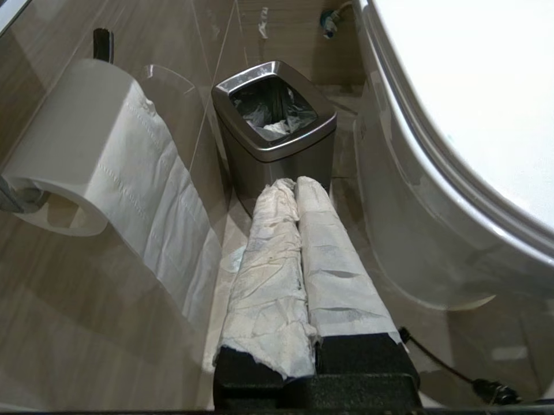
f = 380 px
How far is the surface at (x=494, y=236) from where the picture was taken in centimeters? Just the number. 38.0
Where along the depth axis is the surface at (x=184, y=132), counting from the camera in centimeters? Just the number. 59.8
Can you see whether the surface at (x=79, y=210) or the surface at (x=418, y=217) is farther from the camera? surface at (x=418, y=217)
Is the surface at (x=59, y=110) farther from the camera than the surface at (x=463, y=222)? no
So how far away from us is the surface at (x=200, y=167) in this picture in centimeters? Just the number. 67.3
